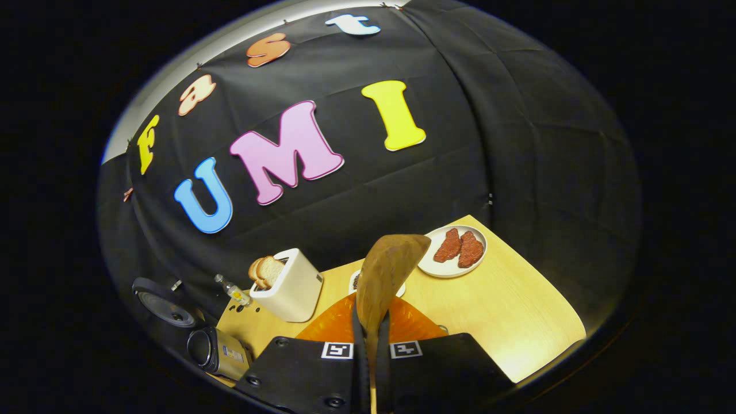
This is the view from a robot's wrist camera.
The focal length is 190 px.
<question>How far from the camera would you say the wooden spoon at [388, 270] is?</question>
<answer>0.098 meters</answer>
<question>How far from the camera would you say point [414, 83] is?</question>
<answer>0.539 meters</answer>
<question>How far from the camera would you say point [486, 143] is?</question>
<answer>0.621 meters</answer>
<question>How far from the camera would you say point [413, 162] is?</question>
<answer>0.646 meters</answer>
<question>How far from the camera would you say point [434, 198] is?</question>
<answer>0.707 meters</answer>
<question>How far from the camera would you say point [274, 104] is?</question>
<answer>0.497 meters</answer>
